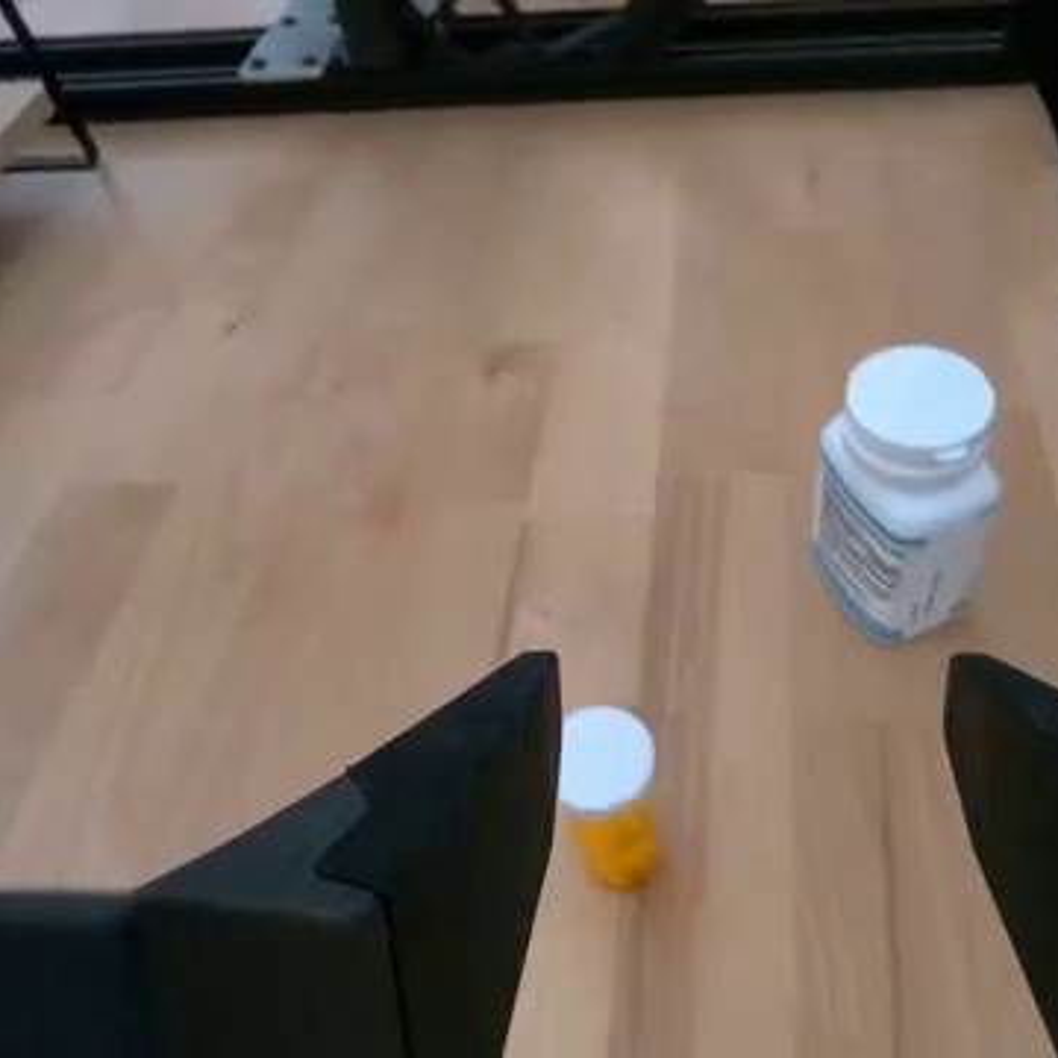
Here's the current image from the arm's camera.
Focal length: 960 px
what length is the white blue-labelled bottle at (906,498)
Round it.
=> 9 cm
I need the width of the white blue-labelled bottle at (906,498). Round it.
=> 5 cm
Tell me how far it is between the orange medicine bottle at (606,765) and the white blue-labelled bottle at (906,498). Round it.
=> 11 cm
